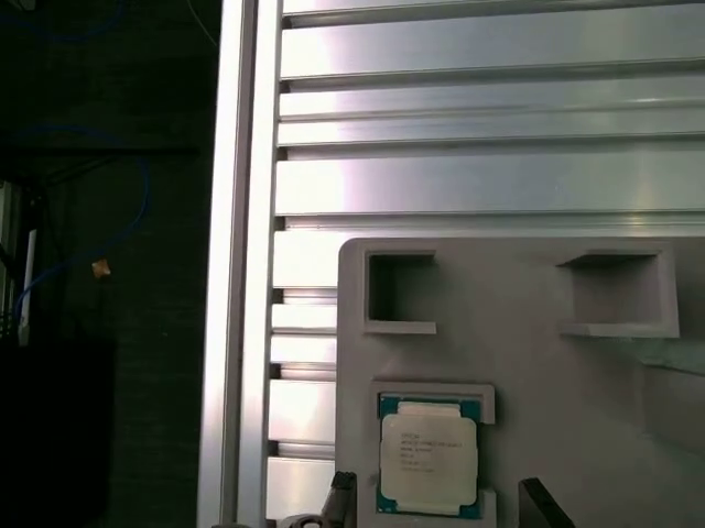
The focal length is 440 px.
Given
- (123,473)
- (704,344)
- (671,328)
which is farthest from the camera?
(123,473)

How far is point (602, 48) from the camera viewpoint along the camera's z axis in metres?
0.23

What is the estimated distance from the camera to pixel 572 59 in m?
0.23

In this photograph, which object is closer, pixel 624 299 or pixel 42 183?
pixel 624 299

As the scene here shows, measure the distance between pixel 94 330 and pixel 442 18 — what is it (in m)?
1.18

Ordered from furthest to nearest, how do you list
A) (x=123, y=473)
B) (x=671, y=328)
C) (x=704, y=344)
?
(x=123, y=473), (x=704, y=344), (x=671, y=328)

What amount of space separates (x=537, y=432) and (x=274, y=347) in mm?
141

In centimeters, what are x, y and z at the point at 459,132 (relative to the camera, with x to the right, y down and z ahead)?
(5.8, -7.4, 23.4)

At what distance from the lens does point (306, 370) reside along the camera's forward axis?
0.777 feet

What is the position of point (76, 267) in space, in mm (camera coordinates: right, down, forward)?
(-722, -7, 1139)

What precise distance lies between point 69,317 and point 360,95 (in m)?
1.17

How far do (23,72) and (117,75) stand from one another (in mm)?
275

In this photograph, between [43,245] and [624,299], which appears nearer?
[624,299]

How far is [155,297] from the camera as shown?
112.2cm

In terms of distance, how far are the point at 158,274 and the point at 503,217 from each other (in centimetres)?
106.8

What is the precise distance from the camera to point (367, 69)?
0.25 m

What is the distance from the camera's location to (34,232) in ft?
3.68

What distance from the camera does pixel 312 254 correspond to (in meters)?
0.24

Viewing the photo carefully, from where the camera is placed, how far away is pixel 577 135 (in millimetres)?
228

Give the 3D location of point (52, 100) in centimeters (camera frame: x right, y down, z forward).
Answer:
(-82.1, -46.7, 118.6)

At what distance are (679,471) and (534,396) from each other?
0.257 ft

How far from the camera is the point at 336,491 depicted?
134mm
